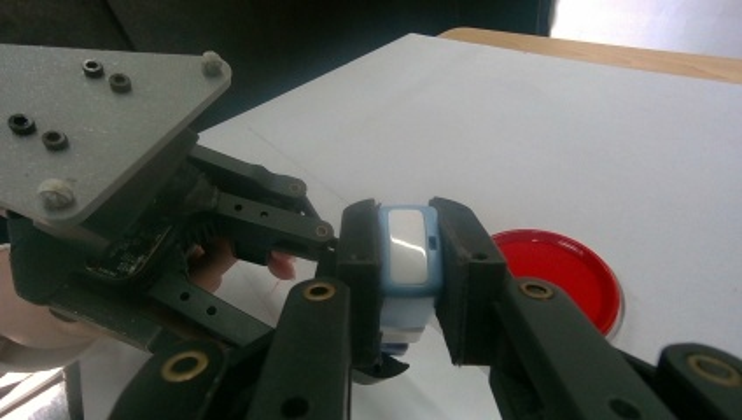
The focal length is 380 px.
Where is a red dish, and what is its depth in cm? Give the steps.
Pixel: (546, 258)
Edge pixels: (505, 231), (621, 308)
Span in the image = √((621 − 505)² + (308 − 231)²) = 139 px
Physical span ≈ 6.7 cm
Depth = focal length × physical span / span in the image = 380 × 6.7 / 139 = 18.3 cm
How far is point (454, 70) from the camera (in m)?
0.439
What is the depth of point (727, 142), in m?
0.258
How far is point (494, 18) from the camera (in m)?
1.229
